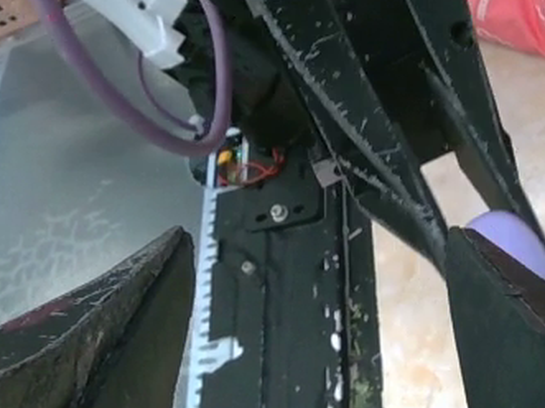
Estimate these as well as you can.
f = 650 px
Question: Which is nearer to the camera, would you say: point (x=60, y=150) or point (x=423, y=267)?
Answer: point (x=423, y=267)

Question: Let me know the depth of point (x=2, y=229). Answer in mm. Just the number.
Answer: 717

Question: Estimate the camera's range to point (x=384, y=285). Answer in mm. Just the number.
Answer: 468

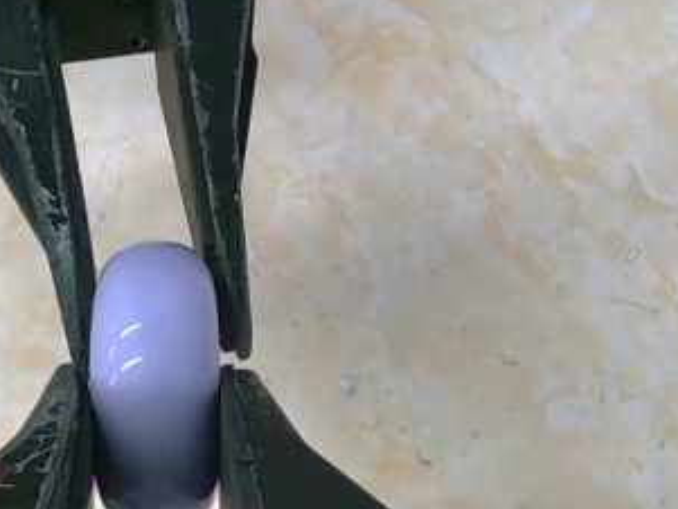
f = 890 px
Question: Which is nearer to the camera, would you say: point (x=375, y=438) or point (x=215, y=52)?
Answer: point (x=215, y=52)

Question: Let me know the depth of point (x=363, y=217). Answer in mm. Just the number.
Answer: 404

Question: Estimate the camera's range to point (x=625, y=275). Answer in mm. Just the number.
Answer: 386

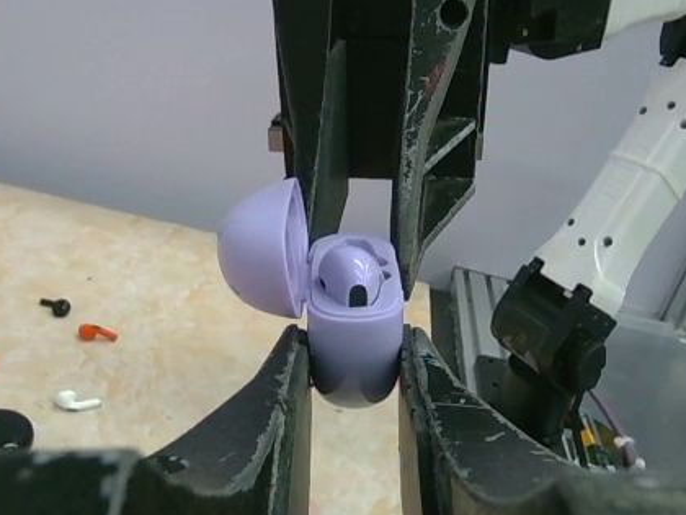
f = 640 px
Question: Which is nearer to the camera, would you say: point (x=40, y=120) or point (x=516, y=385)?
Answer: point (x=516, y=385)

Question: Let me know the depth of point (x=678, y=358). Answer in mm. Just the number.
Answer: 755

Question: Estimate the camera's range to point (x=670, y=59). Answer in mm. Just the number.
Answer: 473

